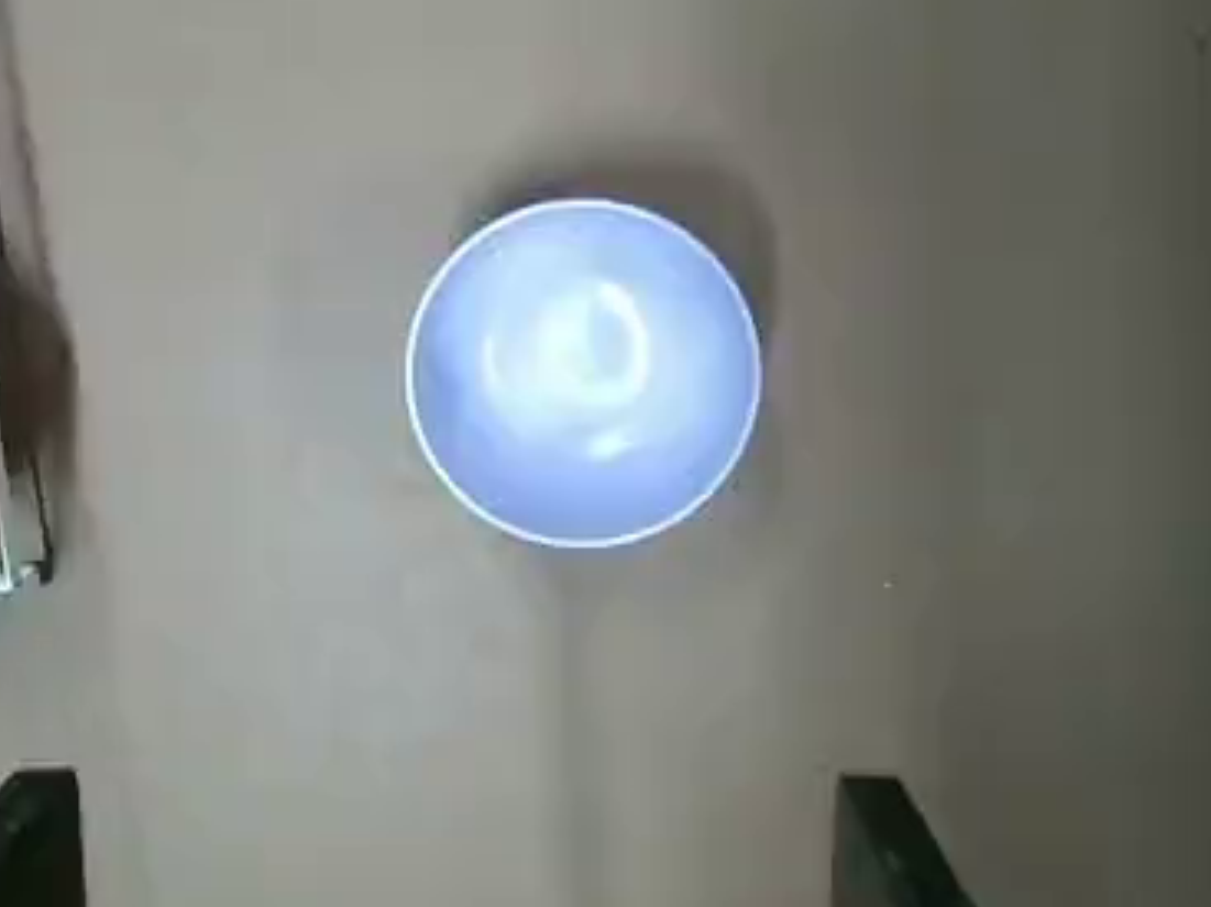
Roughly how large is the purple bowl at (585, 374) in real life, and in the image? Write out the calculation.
Real size ≈ 13.7 cm
Edges: (407, 374), (763, 374)
Apparent size = 763 − 407 = 356 px
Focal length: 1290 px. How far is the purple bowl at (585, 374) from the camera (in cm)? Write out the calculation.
Depth = focal length × real size ÷ apparent size = 1290 × 13.7 ÷ 356 = 49.6 cm
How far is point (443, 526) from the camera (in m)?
0.556
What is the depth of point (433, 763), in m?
0.574
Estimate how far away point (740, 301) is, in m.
0.492
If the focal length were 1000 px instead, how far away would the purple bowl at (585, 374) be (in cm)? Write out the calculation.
Depth = focal length × real size ÷ apparent size = 1000 × 13.7 ÷ 356 = 38.5 cm
